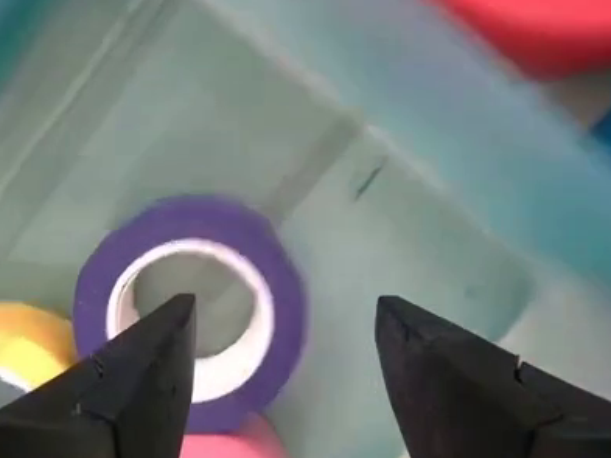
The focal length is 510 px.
Input: If a hook dragged the yellow roll near (6, 342) horizontally until it reached the nearer side edge of the picture, would it move left or right?
Output: left
Input: Viewing this image upside down (turned, not mirrored), which side of the purple tape roll near (202, 225) is the yellow roll near (6, 342) on, right or left?
Output: right
Input: Suppose the teal bin near (19, 95) gets flicked horizontally so it crosses the whole picture before leaving. Does it go left or right?
Output: right
Input: If you slide a card upward over the picture from the bottom, which of the purple tape roll near (202, 225) or the yellow roll near (6, 342) disappears sooner?
Output: the yellow roll
